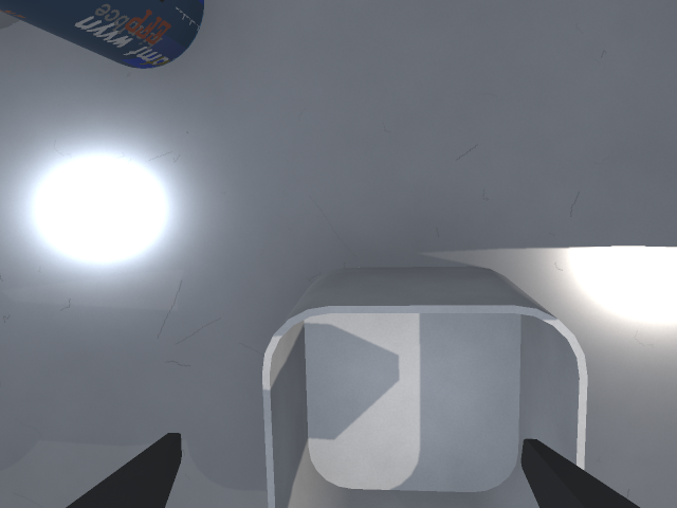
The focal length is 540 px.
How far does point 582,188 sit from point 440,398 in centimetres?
10.7

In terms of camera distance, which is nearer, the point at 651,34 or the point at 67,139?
the point at 651,34

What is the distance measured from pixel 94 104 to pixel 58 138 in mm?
23

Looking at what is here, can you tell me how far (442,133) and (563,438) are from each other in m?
0.123

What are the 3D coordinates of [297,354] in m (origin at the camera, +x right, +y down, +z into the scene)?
(-0.017, 0.041, 0.218)

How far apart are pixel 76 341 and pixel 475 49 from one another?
0.219 metres

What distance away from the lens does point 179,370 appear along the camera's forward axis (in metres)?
0.247

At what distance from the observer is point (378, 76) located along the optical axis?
22.1cm

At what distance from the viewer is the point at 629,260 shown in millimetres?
222

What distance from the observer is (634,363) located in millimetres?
227

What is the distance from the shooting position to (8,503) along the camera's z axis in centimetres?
26.4

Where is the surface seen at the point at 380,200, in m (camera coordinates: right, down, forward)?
(0.018, -0.023, 0.228)

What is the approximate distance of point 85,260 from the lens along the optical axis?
0.799 feet

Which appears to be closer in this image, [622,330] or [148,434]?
[622,330]

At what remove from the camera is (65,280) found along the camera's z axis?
0.246 meters

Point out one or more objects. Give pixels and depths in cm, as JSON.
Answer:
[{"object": "bin", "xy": [417, 391], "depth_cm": 23.4}]

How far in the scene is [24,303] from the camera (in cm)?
24.9

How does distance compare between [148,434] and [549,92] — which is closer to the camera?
[549,92]
